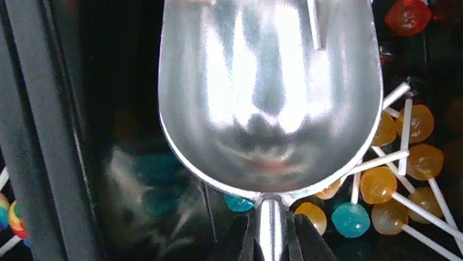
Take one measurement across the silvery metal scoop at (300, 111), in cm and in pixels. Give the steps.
Real span ~ 5.5 cm
Edge pixels: (162, 122), (380, 106)
Span in pixels = sqrt((380 - 162)**2 + (122 - 106)**2) = 219 px
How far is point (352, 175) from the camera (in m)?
0.14
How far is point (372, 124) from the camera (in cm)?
8.7
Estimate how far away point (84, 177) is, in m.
0.08
